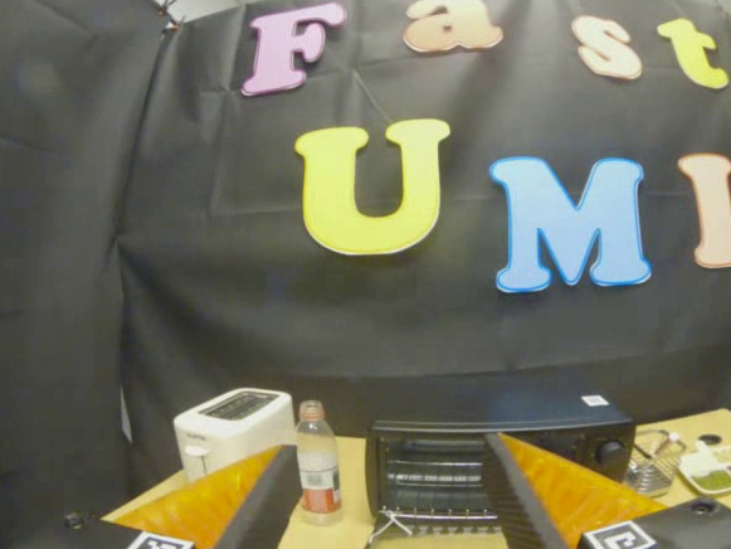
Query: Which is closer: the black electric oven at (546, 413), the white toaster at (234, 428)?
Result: the black electric oven
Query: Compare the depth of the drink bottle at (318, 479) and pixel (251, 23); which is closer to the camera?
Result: the drink bottle at (318, 479)
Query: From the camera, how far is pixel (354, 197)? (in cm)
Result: about 86.4 centimeters
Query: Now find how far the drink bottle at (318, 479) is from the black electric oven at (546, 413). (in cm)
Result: about 32.0 centimeters
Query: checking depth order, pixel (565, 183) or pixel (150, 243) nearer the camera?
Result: pixel (565, 183)
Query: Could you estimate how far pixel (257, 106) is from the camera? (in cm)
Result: about 94.4 centimeters
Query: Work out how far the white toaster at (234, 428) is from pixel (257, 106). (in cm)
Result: about 86.6 centimeters
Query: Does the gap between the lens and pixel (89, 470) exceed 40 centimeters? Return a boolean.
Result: true
